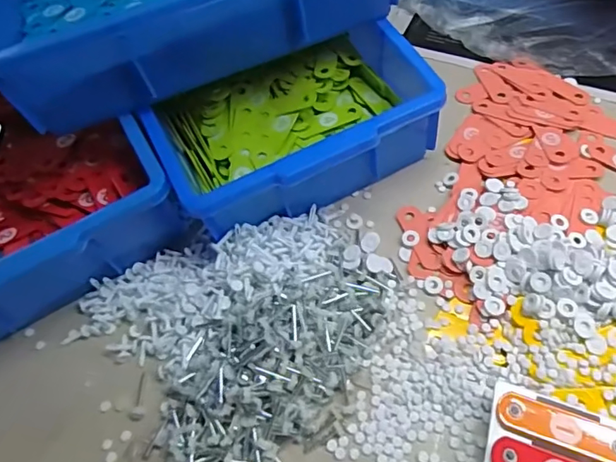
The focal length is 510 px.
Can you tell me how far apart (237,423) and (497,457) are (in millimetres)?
181

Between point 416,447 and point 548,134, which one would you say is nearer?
point 416,447

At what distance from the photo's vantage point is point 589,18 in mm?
534

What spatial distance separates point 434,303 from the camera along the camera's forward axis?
0.434 m

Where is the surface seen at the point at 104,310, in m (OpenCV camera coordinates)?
(-0.177, 0.067, 0.475)

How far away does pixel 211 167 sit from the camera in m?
0.506

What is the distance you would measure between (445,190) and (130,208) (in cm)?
28.6

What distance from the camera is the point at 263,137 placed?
0.513 meters

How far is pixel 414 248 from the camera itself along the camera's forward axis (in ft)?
1.502

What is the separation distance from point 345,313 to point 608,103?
0.364m

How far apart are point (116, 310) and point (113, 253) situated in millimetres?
49

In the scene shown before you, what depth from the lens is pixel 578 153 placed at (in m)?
0.477

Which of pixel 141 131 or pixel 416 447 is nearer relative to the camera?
pixel 416 447

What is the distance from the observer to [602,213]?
0.429 m

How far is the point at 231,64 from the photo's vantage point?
1.523 ft

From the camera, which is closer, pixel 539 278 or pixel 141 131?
pixel 539 278

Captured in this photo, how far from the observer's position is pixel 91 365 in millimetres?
453

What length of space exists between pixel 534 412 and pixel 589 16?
1.468 feet

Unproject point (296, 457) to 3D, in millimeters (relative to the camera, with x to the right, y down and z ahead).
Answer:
(-6, 161, 392)

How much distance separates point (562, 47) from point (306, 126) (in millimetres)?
321

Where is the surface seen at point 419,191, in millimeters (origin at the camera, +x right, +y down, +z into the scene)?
(111, -41, 490)

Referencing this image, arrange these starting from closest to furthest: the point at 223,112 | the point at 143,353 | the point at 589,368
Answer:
the point at 589,368, the point at 143,353, the point at 223,112

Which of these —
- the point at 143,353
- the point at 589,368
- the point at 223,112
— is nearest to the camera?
the point at 589,368
